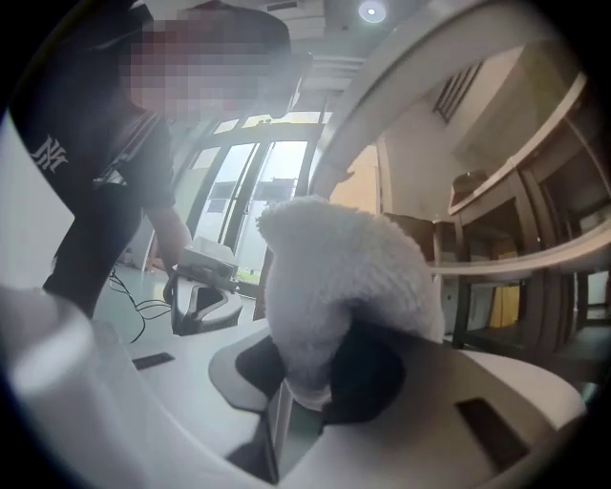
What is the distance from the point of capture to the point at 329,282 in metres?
0.068

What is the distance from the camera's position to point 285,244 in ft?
0.237

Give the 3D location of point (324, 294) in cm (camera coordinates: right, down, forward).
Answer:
(0.7, 2.4, 6.7)

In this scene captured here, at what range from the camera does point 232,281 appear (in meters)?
0.203

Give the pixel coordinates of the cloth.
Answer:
[334,278]

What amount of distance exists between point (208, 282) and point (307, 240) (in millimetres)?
186

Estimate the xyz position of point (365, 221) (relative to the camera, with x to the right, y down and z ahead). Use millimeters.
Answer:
(29, -12, 71)

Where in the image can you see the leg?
[382, 82]

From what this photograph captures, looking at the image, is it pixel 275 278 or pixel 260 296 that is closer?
pixel 275 278

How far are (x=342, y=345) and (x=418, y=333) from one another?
0.044 m

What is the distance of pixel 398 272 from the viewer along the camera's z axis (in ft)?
0.206

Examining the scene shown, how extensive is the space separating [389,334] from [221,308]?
16.2 cm

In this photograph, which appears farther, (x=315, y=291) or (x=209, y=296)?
(x=209, y=296)

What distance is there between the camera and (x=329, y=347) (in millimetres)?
70

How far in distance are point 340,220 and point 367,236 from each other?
0.051 ft

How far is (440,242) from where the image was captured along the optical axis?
0.587m

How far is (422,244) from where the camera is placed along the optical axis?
1.823 feet

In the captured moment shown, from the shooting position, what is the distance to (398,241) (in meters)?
0.068

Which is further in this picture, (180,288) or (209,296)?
(209,296)
